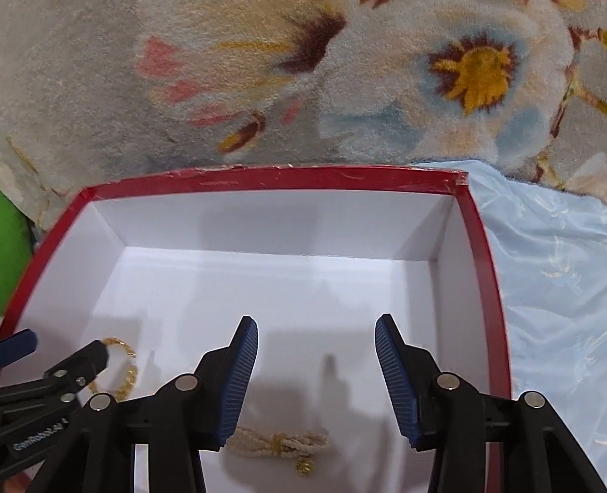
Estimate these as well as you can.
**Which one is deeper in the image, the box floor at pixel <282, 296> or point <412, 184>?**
the box floor at pixel <282, 296>

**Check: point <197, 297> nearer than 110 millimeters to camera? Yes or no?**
no

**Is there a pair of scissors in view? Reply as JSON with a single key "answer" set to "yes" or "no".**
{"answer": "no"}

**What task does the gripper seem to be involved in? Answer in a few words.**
handling jewellery in a box

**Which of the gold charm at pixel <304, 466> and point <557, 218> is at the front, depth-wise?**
the gold charm at pixel <304, 466>

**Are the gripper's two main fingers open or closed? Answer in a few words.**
open, held apart

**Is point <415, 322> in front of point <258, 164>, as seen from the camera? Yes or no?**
yes

